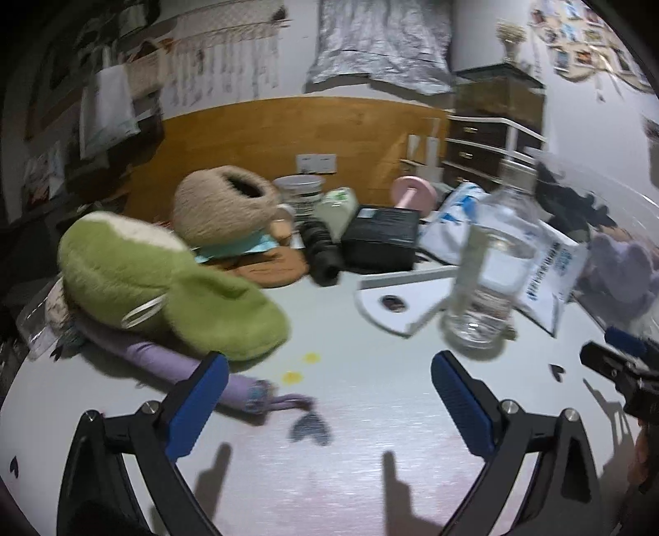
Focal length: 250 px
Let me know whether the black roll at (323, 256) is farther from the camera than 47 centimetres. No.
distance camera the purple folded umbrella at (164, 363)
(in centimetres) The range from the camera to the purple folded umbrella at (164, 363) is 15.9 centimetres.
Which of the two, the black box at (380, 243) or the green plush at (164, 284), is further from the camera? As for the black box at (380, 243) and the green plush at (164, 284), the farther away is the black box.
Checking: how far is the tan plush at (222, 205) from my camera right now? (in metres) Along the camera's viewing axis, the tan plush at (222, 205) is 0.280 metres out.
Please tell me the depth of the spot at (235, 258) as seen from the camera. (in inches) The spot at (235, 258) lies at roughly 12.9 inches from the camera.
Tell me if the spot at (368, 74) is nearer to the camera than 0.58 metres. No.
